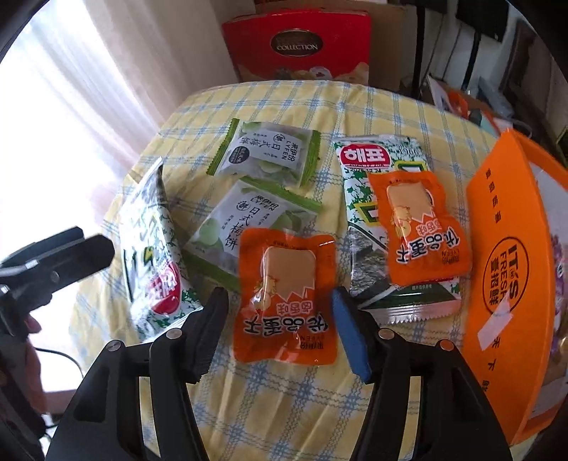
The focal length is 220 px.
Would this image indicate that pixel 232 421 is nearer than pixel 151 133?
Yes

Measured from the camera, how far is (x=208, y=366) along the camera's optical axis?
0.075 m

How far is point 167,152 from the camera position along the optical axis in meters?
0.213

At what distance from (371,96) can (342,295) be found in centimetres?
20.9

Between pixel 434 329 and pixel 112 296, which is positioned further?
pixel 112 296

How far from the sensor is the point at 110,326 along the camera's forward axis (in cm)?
13.9

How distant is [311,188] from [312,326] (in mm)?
93

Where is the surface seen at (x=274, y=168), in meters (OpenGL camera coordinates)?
(-0.003, 0.049, -0.156)

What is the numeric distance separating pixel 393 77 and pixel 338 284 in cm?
59.2

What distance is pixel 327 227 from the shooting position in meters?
0.140

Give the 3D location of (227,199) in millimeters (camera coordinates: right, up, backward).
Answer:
(-35, 24, -145)

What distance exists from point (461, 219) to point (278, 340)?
0.513ft

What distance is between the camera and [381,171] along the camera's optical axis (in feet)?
0.445

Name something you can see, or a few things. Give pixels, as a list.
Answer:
- orange box (511, 270)

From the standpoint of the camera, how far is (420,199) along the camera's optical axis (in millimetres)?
112

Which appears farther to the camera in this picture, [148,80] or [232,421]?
[148,80]

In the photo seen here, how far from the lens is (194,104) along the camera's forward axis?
0.811ft

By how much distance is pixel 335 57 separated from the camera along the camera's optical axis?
348mm
